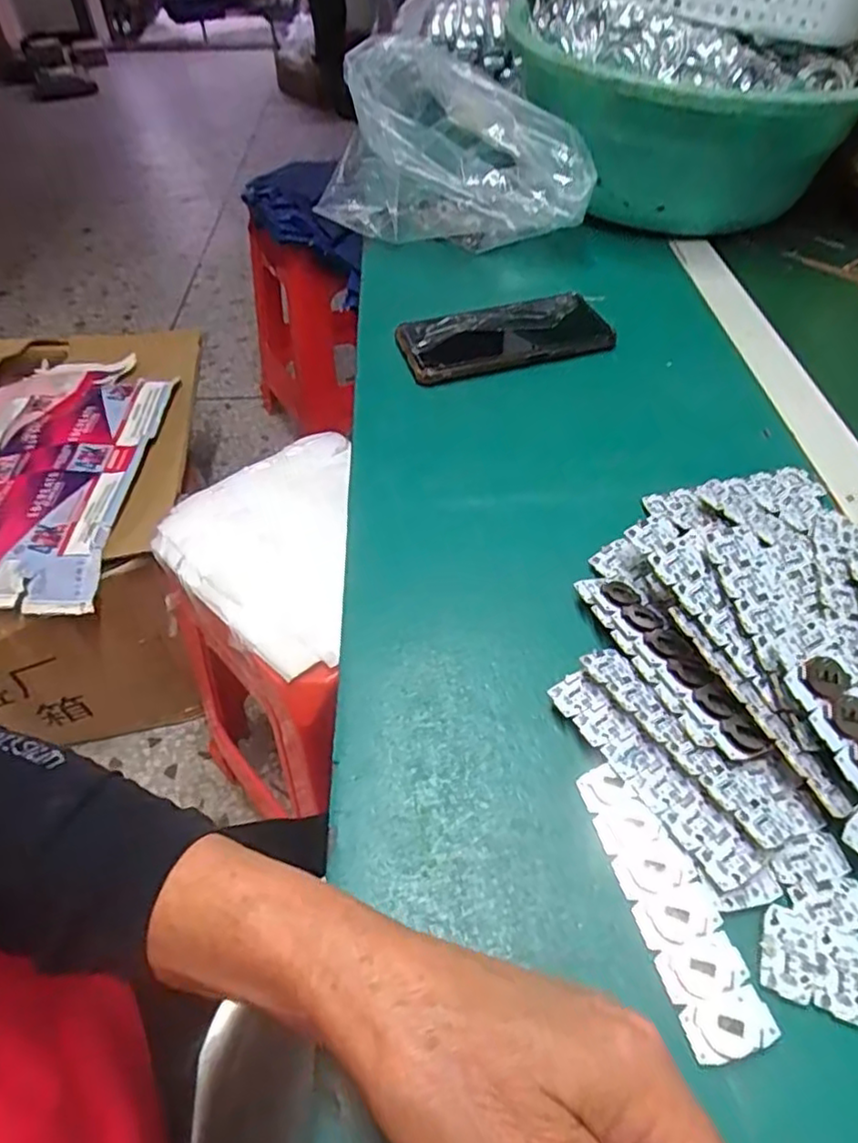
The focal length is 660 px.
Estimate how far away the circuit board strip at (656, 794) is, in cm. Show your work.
Edge pixels: (564, 678), (763, 904)
Real span ≈ 13.1 cm
Span in the image = sqrt((763 - 564)^2 + (904 - 678)^2) = 301 px
Distance = focal length * real span / span in the image = 660 * 13.1 / 301 = 28.7 cm
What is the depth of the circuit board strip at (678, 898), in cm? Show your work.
Edge pixels: (601, 764), (743, 1059)
Real span ≈ 12.7 cm
Span in the image = sqrt((743 - 601)^2 + (1059 - 764)^2) = 327 px
Distance = focal length * real span / span in the image = 660 * 12.7 / 327 = 25.6 cm
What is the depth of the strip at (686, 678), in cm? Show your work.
Edge pixels: (604, 579), (755, 758)
Real span ≈ 11.3 cm
Span in the image = sqrt((755 - 604)^2 + (758 - 579)^2) = 234 px
Distance = focal length * real span / span in the image = 660 * 11.3 / 234 = 31.9 cm
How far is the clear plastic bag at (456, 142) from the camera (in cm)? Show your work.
Edge pixels: (328, 183), (596, 181)
Real span ≈ 24.2 cm
Span in the image = sqrt((596 - 328)^2 + (183 - 181)^2) = 268 px
Distance = focal length * real span / span in the image = 660 * 24.2 / 268 = 59.6 cm
